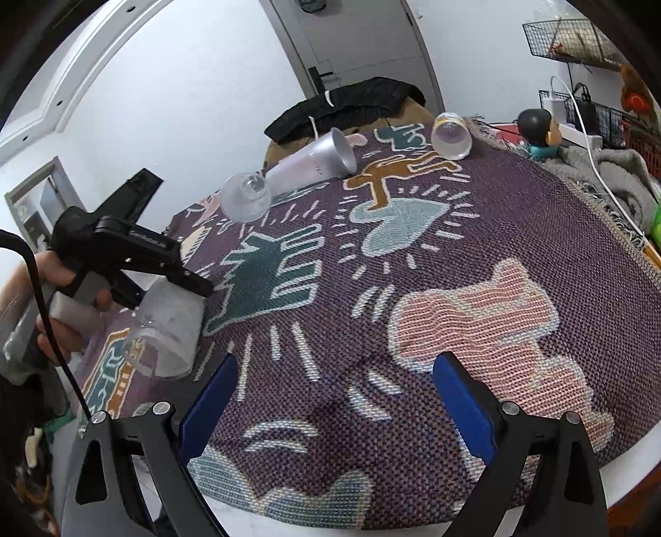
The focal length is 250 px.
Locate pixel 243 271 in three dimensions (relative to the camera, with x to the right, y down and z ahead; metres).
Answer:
(-0.105, -0.014, 0.284)

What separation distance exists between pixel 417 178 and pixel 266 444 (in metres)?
0.335

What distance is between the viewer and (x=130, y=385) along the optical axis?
210 mm

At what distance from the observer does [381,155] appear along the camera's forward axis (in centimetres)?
42.8

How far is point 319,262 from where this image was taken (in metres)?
0.242

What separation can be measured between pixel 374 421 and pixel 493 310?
0.320 feet

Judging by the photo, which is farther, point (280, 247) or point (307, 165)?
point (307, 165)

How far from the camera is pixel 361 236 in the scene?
0.823ft

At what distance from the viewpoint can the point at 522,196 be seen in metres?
0.200

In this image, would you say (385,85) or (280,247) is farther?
(385,85)

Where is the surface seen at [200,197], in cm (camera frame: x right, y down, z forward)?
(-110.9, -71.2, 181.4)

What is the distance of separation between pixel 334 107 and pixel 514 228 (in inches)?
26.24

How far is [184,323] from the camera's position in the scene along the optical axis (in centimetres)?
20.0

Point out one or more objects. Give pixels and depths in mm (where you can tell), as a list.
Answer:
- tall silver tumbler [313,163]: 373 mm
- yellow-labelled cup [451,136]: 296 mm
- clear cup [246,197]

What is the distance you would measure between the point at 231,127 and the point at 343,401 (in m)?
1.913

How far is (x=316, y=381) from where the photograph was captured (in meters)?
0.152

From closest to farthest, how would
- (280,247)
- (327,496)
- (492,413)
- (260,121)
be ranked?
(492,413) < (327,496) < (280,247) < (260,121)

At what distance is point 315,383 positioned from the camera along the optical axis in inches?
5.95
